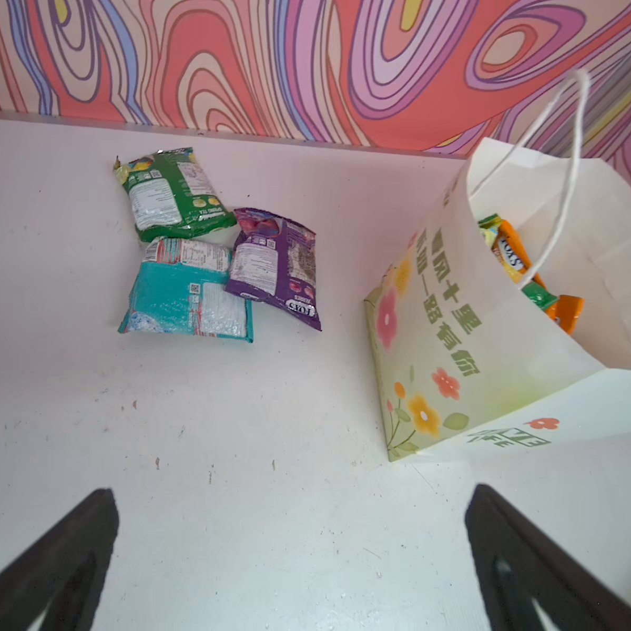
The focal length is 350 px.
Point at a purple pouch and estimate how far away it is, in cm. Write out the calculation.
Pixel: (273, 270)
Endpoints: (231, 263), (315, 272)
Span in the image = √((315 − 231)² + (272 − 263)²) = 84 px
Actual span ≈ 11.5 cm
Distance from the camera = focal length × actual span ÷ span in the image = 350 × 11.5 ÷ 84 = 47.9 cm
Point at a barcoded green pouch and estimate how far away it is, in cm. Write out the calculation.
Pixel: (179, 209)
Endpoints: (131, 208), (208, 180)
Span in the image = √((208 − 131)² + (208 − 180)²) = 82 px
Actual span ≈ 11.3 cm
Distance from the camera = focal length × actual span ÷ span in the image = 350 × 11.3 ÷ 82 = 48.2 cm
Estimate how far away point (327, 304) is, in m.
0.49
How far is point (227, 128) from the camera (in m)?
0.63
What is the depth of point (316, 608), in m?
0.34
